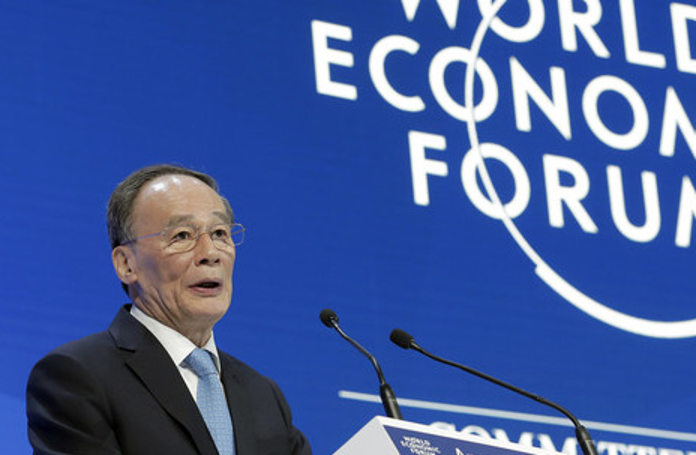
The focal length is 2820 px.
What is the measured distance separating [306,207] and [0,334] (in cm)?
132

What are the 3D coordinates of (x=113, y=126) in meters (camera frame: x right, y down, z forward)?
(-0.65, -0.28, 7.77)

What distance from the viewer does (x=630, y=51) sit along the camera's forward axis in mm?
9547

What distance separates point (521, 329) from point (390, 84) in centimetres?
86

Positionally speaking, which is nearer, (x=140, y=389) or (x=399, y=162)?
(x=140, y=389)

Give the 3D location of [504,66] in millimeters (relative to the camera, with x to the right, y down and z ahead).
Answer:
(507, -519, 9109)

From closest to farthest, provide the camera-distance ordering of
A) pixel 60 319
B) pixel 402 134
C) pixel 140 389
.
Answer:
pixel 140 389 < pixel 60 319 < pixel 402 134

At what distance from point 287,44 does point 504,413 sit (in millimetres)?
1295

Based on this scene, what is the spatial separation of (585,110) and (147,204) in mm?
4019

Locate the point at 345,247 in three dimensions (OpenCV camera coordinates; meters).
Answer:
(-0.01, 0.06, 8.23)

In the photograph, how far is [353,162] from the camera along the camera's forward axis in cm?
842

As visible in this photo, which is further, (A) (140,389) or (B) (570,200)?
(B) (570,200)

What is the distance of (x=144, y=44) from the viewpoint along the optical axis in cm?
806

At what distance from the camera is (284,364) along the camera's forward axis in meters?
7.80

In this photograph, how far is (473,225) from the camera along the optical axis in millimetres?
8636

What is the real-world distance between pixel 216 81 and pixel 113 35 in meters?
0.36

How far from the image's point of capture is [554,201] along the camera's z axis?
8.91 meters

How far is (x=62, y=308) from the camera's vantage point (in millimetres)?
7332

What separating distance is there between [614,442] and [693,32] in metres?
1.96

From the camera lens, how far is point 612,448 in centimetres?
837

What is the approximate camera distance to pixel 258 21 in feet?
27.8

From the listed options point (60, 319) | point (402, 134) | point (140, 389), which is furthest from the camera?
point (402, 134)

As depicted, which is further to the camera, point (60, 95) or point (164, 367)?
point (60, 95)
